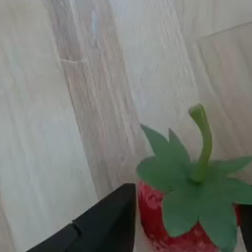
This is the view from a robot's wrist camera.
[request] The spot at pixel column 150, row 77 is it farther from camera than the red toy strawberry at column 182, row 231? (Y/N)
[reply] Y
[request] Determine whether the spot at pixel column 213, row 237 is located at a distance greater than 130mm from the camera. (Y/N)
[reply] N
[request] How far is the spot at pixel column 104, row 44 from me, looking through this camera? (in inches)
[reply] Depth: 4.4in.
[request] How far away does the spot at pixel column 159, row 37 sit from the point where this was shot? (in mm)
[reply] 108mm from the camera.
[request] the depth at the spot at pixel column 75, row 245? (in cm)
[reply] It's 6.4cm away.
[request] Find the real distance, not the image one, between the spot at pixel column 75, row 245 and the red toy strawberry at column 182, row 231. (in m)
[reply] I'd say 0.028m.
